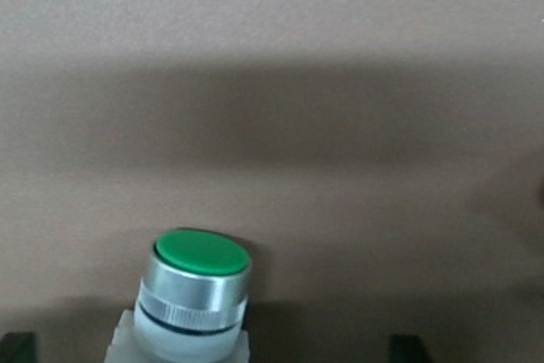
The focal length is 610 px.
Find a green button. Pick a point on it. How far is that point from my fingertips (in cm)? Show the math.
Where the fingertips would meet: pixel (214, 350), depth ≈ 16.4 cm
Green button: pixel (201, 253), depth ≈ 16.0 cm
Forward = object depth - fingertip depth = 16.0 - 16.4 = -0.4 cm
Right of the fingertips ≈ -0.3 cm
Down from the fingertips ≈ -2.7 cm
Straight-line distance = sqrt(forward^2 + right^2 + down^2) = sqrt((-0.4)^2 + (-0.3)^2 + (-2.7)^2) = 2.7 cm
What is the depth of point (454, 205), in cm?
17.3
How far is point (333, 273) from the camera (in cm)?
17.5
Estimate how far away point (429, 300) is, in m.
0.178
